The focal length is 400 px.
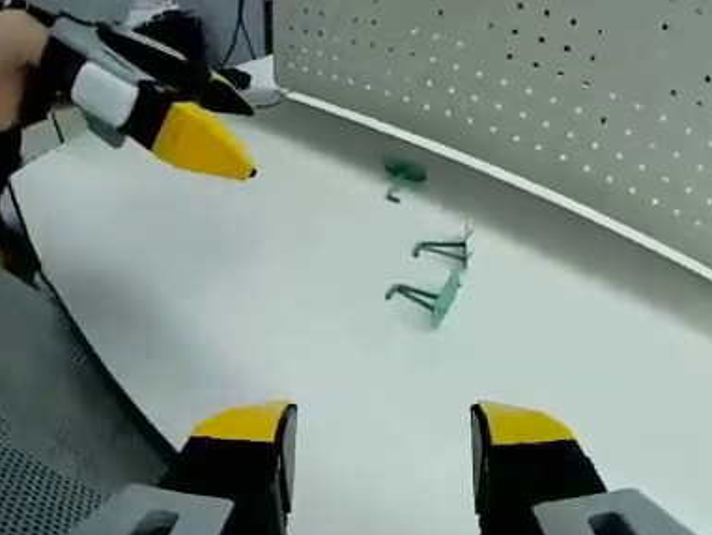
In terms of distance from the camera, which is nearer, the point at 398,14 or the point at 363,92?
the point at 398,14

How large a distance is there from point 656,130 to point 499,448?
1.052 ft

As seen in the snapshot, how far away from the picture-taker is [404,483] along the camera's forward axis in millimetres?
183

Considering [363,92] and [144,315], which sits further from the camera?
[363,92]

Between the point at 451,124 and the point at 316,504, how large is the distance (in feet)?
1.18

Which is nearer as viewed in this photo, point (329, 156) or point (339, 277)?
point (339, 277)

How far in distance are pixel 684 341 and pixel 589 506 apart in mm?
288

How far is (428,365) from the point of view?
234mm

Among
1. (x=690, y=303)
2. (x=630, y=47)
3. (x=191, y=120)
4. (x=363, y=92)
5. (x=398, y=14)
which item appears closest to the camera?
(x=191, y=120)

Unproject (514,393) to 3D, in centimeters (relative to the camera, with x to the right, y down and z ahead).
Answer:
(9.5, 8.0, 22.0)

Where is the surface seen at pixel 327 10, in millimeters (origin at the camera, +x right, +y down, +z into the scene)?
(-36, -293, 383)

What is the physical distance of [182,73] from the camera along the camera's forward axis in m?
0.23

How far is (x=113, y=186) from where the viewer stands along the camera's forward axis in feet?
1.15

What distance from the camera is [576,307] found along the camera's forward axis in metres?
0.27

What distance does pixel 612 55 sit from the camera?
240 millimetres

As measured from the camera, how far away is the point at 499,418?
0.310ft

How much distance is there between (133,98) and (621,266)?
37.7 centimetres

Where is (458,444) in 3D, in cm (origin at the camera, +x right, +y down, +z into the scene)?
(5.5, 9.9, 19.8)

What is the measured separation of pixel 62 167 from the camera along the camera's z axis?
0.38 metres

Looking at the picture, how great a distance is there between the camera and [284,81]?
1.617 feet

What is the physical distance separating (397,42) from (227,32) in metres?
2.15

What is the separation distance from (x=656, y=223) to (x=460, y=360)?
249mm

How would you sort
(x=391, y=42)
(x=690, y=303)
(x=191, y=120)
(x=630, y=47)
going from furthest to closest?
(x=391, y=42) → (x=690, y=303) → (x=630, y=47) → (x=191, y=120)
